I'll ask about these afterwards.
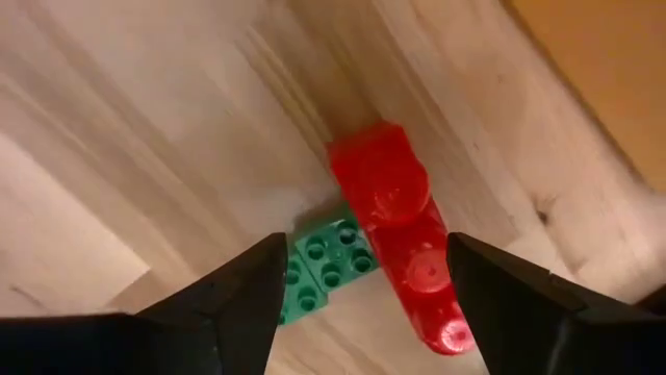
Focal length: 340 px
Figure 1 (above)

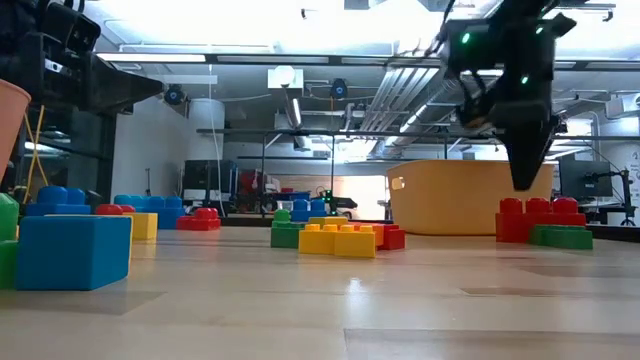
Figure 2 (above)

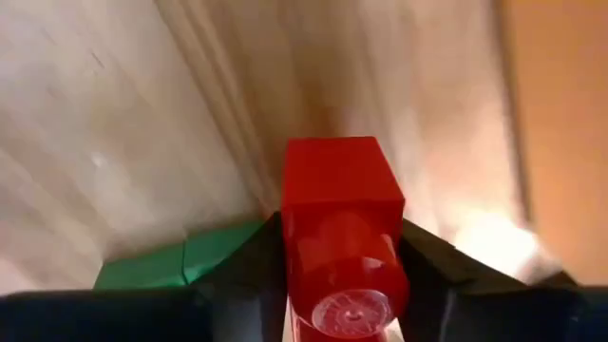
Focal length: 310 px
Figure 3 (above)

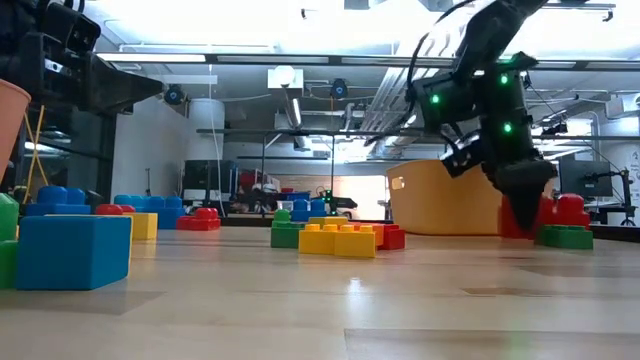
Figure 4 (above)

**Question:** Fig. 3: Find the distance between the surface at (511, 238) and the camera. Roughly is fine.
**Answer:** 19 cm

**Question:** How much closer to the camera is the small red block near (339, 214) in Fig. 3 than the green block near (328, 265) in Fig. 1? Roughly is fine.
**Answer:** 8 cm

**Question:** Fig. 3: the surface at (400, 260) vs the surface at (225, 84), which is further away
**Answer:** the surface at (225, 84)

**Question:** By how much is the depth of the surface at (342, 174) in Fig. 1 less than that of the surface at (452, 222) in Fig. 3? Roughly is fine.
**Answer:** 4 cm

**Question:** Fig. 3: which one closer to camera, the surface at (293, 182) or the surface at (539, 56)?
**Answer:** the surface at (293, 182)

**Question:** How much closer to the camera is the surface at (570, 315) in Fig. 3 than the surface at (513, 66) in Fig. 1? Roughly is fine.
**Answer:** 13 cm

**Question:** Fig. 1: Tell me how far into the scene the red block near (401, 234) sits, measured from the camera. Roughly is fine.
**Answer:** 13 cm

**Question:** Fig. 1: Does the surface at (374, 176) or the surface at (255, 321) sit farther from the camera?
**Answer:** the surface at (374, 176)

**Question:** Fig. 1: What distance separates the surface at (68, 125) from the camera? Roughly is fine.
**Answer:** 15 cm

